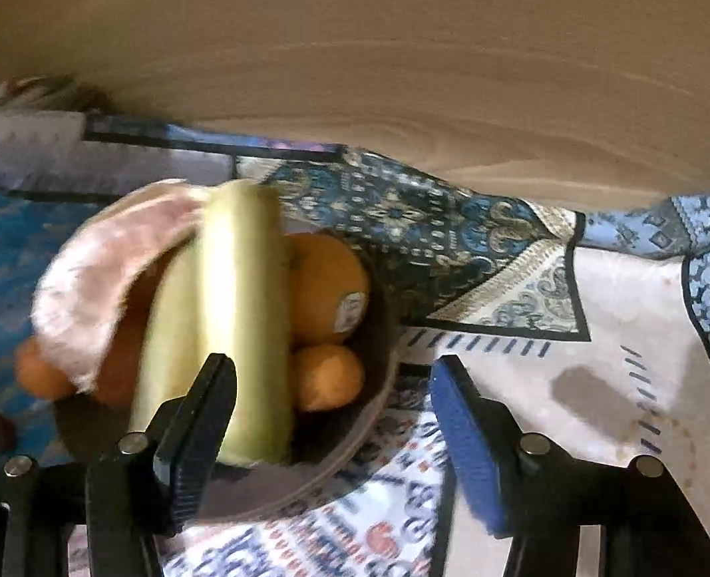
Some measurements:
depth of the spot at 160,2
I need it in mm. Use a full sentence.
From where the picture was taken, the spot at 160,2 is about 209 millimetres away.

Give me the depth of the spot at 589,479. I need it in mm. Use a full sentence.
From the viewpoint of this photo, the spot at 589,479 is 68 millimetres away.

From the camera's point of view, which is nearer: the spot at 221,178 or the spot at 654,115? Use a full sentence.
In this photo, of the spot at 221,178 and the spot at 654,115, the one closer to the camera is the spot at 654,115.

Between the spot at 221,178 and the spot at 654,115, what's the distance? I need it in mm. Use a full sentence.
The straight-line distance between the spot at 221,178 and the spot at 654,115 is 302 millimetres.

Guess how far the spot at 486,282 is from the lens. I need it in mm. Use a full sentence.
From the viewpoint of this photo, the spot at 486,282 is 250 millimetres away.

Let me know the depth of the spot at 335,504. I need it in mm. Use a full sentence.
The spot at 335,504 is at a depth of 159 millimetres.

Report the depth value at the spot at 70,133. I need it in mm. Use a full sentence.
Looking through the camera, the spot at 70,133 is about 225 millimetres away.

Judging from the image, how far is the spot at 335,504 from the spot at 589,479? I need it in mm. Use a full sentence.
The actual distance between the spot at 335,504 and the spot at 589,479 is close to 120 millimetres.

